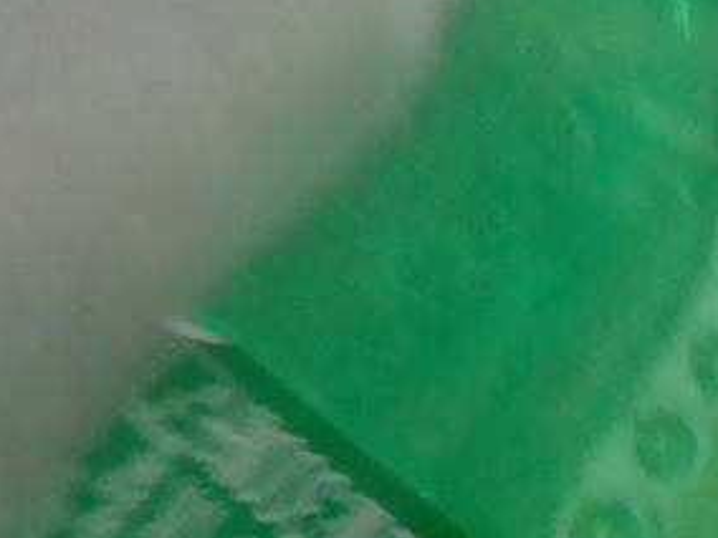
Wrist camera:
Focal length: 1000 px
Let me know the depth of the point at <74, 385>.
Depth: 11.2 cm.
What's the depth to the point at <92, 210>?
About 11.4 cm from the camera.
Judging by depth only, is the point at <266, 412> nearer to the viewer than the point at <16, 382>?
yes
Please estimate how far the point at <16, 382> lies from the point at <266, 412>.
Estimated: 4.8 cm.
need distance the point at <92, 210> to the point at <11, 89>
It's about 1.6 cm.
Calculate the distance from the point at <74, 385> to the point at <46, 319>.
~0.8 cm
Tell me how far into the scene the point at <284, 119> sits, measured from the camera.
The point at <284, 119> sits about 12.1 cm away.
